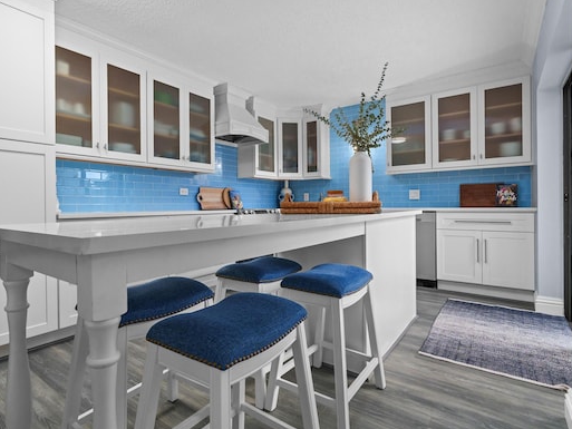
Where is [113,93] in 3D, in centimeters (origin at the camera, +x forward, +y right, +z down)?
(284, -151, -106)

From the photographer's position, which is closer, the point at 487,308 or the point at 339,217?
the point at 339,217

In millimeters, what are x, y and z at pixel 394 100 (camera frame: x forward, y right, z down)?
(4332, 1332, -1421)

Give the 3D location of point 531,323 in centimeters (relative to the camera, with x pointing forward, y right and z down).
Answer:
(291, 195, 87)

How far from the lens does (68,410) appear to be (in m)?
1.15

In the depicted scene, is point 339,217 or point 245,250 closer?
point 245,250

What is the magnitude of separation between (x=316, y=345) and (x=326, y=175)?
3609 mm

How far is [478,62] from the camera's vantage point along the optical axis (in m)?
3.64

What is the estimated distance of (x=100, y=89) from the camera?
108 inches

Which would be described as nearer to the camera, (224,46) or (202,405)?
(202,405)

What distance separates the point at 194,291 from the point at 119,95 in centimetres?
239

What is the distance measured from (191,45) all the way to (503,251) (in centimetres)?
363

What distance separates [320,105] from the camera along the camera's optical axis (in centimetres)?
489

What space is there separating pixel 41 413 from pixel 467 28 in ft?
12.8

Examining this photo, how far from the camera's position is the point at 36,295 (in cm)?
219

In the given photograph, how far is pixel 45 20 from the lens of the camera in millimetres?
2210

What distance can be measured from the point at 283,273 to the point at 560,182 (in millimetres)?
2841

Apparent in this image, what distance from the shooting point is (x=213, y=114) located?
385 centimetres

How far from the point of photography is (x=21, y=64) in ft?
6.88

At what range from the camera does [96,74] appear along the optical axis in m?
2.72

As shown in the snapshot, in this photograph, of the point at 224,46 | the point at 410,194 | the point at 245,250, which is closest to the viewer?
the point at 245,250

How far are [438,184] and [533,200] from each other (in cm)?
95

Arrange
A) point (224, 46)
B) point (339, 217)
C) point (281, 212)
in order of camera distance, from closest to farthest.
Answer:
point (339, 217), point (281, 212), point (224, 46)
